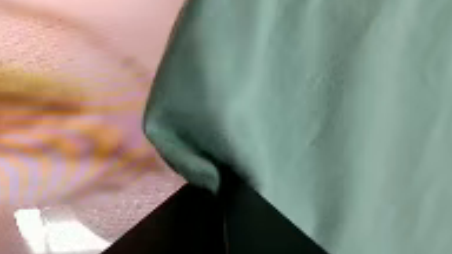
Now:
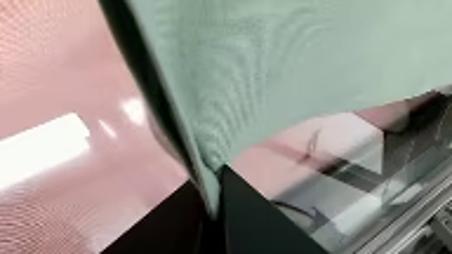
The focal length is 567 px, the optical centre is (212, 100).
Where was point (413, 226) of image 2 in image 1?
out of view
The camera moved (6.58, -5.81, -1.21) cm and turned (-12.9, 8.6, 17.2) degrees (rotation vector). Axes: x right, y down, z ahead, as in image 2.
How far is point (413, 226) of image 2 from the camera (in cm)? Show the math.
Same point in image 1: out of view, so can't triangulate
Estimated depth ~ 56.7 cm
